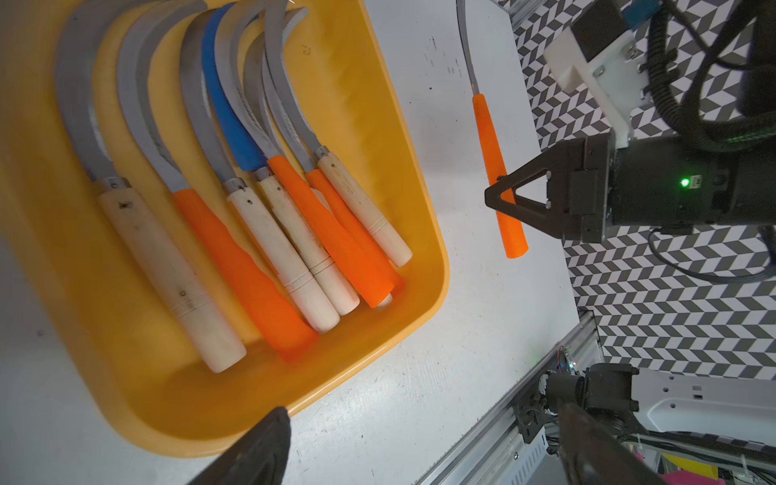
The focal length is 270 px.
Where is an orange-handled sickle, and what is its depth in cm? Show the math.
Pixel: (357, 265)
Edges: (267, 162), (384, 298)
Size in the image = √((384 − 267)² + (298 − 162)²) = 179 px
Actual size ≈ 14.7 cm
Distance = focal length × actual size / size in the image = 270 × 14.7 / 179 = 22.2 cm
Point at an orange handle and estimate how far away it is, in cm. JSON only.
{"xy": [289, 336], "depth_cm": 21.9}
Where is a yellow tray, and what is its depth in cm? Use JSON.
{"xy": [182, 410], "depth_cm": 17.4}
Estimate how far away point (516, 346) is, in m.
0.462
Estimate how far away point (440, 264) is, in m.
0.268
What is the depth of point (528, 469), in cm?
42.8
